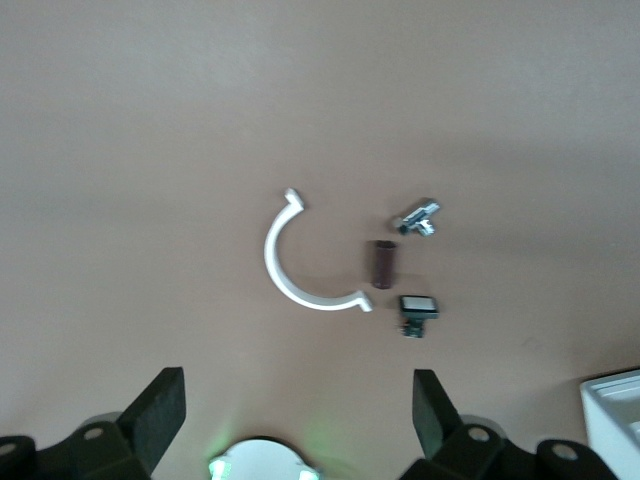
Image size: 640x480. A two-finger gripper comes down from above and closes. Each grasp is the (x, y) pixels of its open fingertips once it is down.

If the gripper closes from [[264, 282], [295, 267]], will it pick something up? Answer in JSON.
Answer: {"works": true}

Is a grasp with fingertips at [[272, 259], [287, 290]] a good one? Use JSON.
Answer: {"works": false, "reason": "too_narrow"}

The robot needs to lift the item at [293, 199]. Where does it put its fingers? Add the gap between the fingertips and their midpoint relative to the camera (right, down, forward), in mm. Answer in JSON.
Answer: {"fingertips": [[273, 283], [291, 272]], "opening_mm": 32, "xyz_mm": [-59, 48, 554]}

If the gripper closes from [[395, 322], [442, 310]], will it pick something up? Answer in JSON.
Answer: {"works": true}

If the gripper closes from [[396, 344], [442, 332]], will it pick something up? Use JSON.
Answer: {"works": false, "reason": "slips"}

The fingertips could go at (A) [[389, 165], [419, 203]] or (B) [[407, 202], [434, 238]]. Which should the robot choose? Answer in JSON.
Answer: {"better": "B", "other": "finger_hits_object"}

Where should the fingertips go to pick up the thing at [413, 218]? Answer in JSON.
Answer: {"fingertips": [[408, 203], [432, 238]]}

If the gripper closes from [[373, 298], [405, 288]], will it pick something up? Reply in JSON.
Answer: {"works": false, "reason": "misses"}

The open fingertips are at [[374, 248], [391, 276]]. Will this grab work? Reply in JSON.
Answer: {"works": false, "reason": "too_narrow"}

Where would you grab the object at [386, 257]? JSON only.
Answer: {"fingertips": [[366, 261], [399, 263]]}

